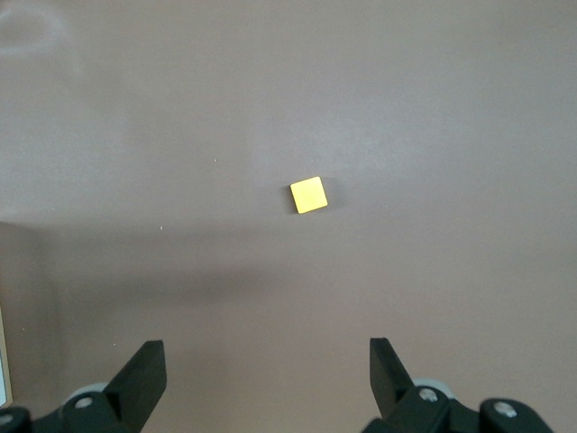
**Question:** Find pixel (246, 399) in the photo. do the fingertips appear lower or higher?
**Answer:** higher

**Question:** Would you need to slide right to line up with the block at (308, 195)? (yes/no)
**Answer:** yes

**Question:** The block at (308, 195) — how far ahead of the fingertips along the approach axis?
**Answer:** approx. 42.3 cm

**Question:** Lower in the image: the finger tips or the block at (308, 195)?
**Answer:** the finger tips

